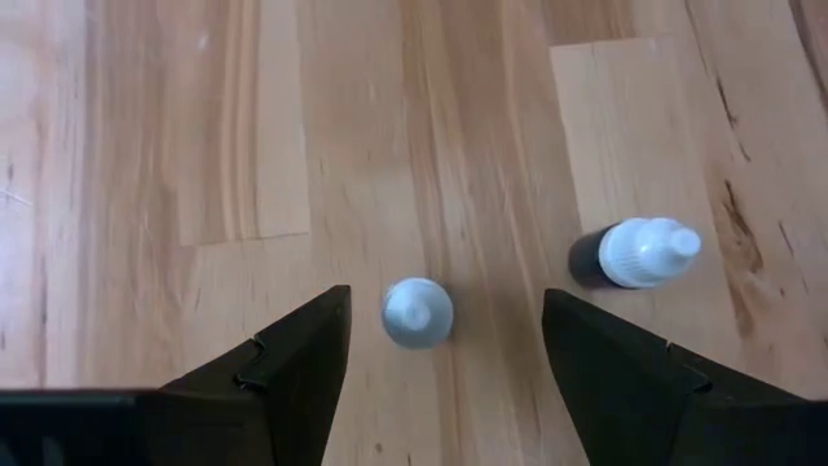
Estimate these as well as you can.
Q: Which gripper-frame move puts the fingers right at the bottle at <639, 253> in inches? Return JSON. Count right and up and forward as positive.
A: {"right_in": 1.6, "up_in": 0.7, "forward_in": -0.3}
